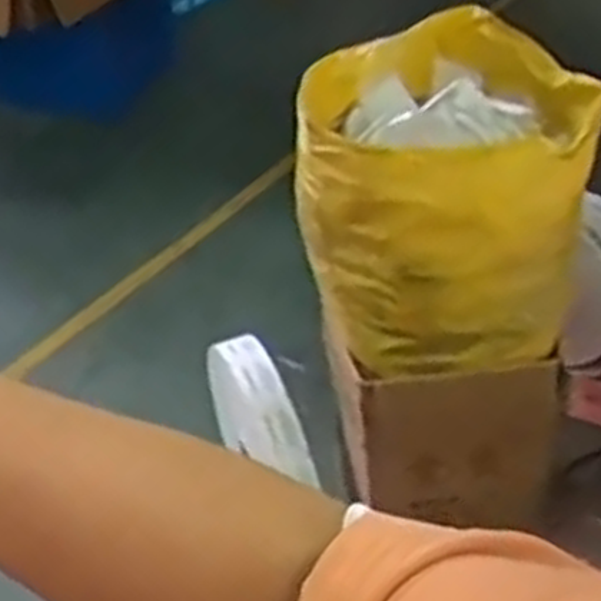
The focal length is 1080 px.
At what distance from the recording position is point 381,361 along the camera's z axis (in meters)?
1.327

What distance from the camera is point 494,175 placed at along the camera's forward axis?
1.173 meters

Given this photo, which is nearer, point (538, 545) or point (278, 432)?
point (538, 545)

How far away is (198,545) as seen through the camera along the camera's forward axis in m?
0.380

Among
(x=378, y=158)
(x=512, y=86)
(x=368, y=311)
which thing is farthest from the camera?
(x=512, y=86)

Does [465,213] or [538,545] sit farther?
[465,213]

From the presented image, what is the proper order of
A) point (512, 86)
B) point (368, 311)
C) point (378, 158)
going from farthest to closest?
point (512, 86)
point (368, 311)
point (378, 158)

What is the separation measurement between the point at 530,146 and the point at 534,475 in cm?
50.4

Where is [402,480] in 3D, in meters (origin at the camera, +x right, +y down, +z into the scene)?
(0.134, 0.236, 1.423)

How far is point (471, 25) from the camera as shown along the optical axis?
1444 millimetres

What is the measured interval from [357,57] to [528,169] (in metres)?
0.368

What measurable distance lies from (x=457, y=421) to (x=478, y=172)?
1.180 ft

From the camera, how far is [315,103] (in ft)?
4.957

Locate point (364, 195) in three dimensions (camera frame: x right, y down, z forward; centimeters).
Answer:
(7.2, -11.8, 121.5)

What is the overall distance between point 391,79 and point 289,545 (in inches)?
44.16

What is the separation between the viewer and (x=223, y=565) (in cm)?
38.3

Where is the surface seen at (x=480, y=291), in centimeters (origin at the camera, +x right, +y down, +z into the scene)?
(21.1, -1.1, 126.5)

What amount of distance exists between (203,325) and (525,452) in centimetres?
89.7

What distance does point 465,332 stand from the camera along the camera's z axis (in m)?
1.292

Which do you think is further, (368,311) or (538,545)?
(368,311)

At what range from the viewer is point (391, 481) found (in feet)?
4.656

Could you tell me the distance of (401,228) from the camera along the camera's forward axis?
3.997 feet

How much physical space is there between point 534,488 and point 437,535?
1.132 metres
